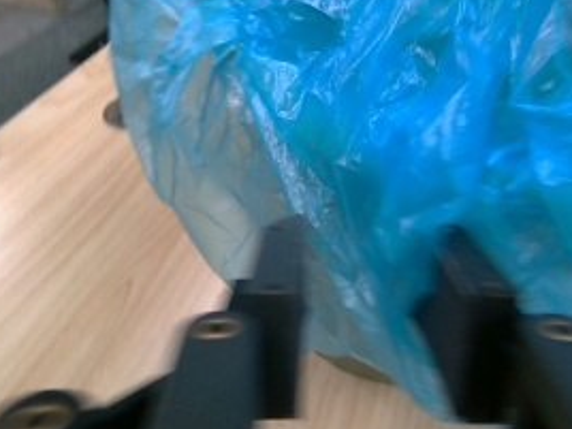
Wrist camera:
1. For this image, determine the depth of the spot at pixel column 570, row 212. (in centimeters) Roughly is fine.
I'd say 10 cm.
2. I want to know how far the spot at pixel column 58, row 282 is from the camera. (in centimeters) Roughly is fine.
About 32 cm from the camera.
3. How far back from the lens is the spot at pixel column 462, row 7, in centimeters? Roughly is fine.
Close to 12 cm.
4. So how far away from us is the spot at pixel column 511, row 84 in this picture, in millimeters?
The camera is 116 mm from the spot at pixel column 511, row 84.
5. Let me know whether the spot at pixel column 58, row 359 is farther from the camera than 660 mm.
no
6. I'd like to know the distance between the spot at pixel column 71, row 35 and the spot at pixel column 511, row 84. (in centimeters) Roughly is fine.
Approximately 194 cm.
